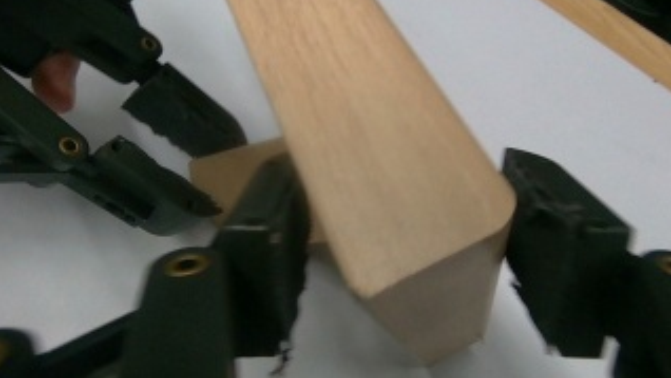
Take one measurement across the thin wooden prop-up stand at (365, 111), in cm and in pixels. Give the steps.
True size ~ 2.3 cm
Edge pixels: (289, 150), (431, 79)
Size in the image = sqrt((431 - 289)**2 + (150 - 79)**2) = 159 px
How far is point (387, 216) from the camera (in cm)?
5.7
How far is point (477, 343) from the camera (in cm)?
17.6
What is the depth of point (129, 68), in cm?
15.5
